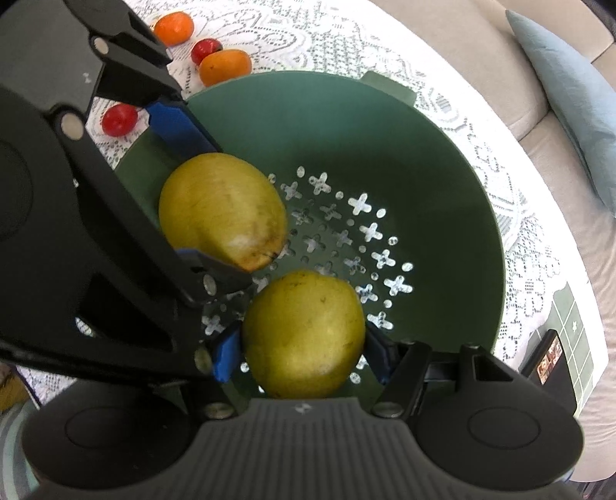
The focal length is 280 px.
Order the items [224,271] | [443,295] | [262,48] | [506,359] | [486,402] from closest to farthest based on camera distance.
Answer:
[486,402] → [224,271] → [443,295] → [506,359] → [262,48]

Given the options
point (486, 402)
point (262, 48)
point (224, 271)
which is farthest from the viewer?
point (262, 48)

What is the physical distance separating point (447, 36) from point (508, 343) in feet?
1.438

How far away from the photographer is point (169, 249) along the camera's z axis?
73mm

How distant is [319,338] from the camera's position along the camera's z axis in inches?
4.20

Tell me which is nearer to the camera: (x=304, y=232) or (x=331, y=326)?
(x=331, y=326)

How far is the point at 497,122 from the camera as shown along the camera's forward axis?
271 mm

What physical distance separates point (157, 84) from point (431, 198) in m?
0.155

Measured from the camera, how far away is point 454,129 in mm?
251

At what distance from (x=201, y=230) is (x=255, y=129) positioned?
3.18 inches

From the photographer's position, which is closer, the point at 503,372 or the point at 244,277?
the point at 503,372

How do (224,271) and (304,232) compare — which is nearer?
(224,271)

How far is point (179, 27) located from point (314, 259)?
0.272 metres

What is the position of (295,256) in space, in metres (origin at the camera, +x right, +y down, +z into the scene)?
(-0.006, -0.002, 0.199)

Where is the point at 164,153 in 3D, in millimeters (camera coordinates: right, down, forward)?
(-73, -56, 132)

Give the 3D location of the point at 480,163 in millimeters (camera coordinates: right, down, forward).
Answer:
(184, -99, 248)

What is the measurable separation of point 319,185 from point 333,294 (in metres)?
0.112

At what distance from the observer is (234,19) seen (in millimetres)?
247

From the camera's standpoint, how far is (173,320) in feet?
0.210

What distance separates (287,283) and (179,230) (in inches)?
2.10

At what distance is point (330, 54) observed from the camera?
24.9cm

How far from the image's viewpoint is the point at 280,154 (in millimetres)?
185

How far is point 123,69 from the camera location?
6.8 centimetres
